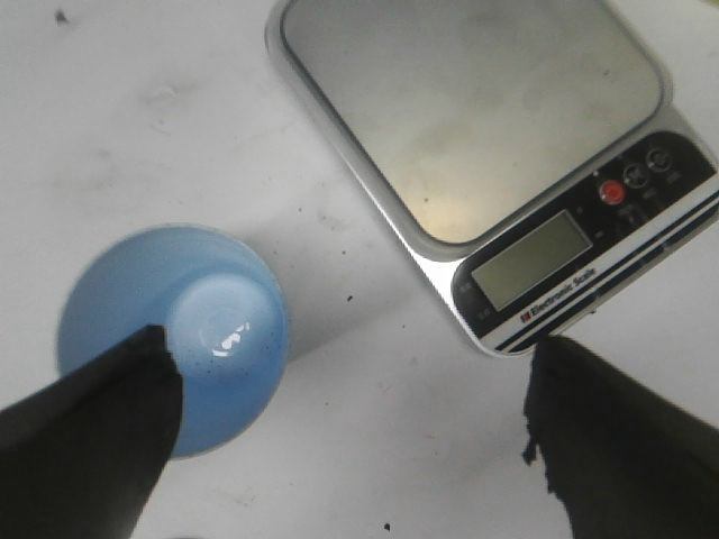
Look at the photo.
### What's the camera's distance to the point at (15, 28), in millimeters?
285 mm from the camera.

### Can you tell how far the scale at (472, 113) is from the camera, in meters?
It's 0.24 m away.

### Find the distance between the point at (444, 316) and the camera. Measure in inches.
About 10 in.

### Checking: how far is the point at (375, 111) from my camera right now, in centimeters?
Roughly 24 cm from the viewpoint.

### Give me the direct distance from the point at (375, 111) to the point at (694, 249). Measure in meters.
Straight line: 0.17 m.

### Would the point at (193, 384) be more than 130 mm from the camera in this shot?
yes

